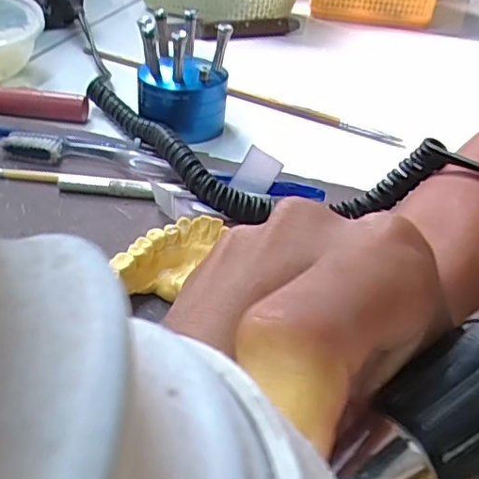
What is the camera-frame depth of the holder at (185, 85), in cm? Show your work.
Opposite edges: (188, 10), (188, 144)
True size across the line of sight ≈ 8.5 cm
Size in the image = 144 - 10 = 134 px
Focal length ≈ 580 px
Depth = focal length * true size / size in the image = 580 * 8.5 / 134 = 36.8 cm
